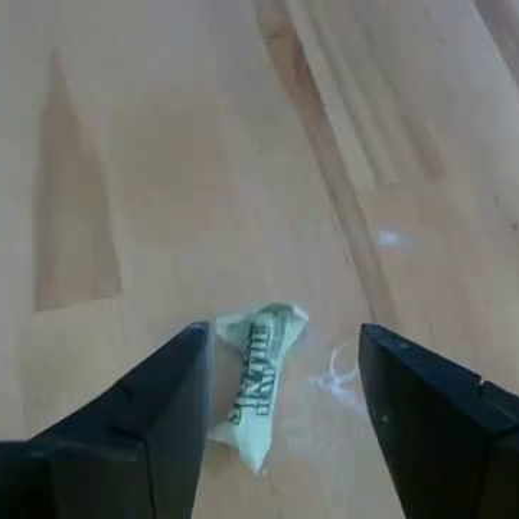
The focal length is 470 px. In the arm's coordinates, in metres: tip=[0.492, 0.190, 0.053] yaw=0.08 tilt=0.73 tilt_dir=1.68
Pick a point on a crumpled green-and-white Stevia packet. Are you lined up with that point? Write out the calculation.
Crumpled green-and-white Stevia packet: pixel (254, 382)
Going straight down, the gripper lands at: (280, 371)
Offset right in the picture ≈ -0.008 m
Offset up in the picture ≈ -0.003 m
Picture right, in the arm's axes = (cos(yaw), sin(yaw)) = (cos(0.08), sin(0.08)) = (0.997, 0.080)
Picture up, in the arm's axes = (-sin(yaw), cos(yaw)) = (-0.080, 0.997)
Move = offset right · picture right + offset up · picture up = -0.008 · (0.997, 0.080) + (-0.003) · (-0.080, 0.997) = (-0.008, -0.004) m
Target = tip + move = (0.492, 0.190) + (-0.008, -0.004) = (0.484, 0.186) m
Distance to move = √((-0.008)² + (-0.004)²) = 0.009 m
Lined up (within 0.02 m)? 0.009 < 0.02, so yes
